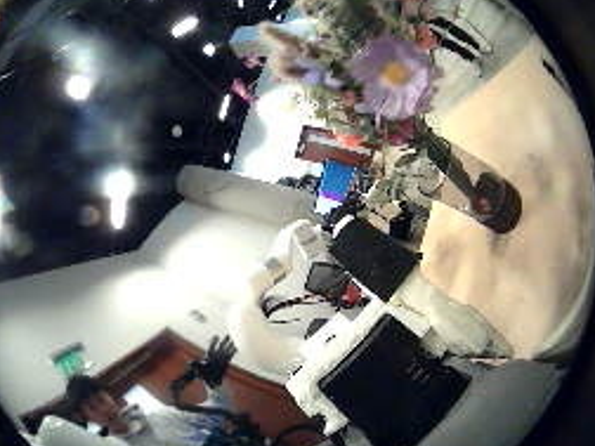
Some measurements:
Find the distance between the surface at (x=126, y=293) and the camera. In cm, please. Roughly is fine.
approximately 142 centimeters
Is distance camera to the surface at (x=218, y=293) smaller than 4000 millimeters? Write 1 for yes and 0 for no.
1
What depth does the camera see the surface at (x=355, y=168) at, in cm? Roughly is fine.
approximately 182 centimeters
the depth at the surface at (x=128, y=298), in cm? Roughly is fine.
approximately 138 centimeters
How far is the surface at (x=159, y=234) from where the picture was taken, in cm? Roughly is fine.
approximately 240 centimeters
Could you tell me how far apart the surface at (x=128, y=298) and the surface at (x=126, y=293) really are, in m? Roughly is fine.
approximately 0.10 meters
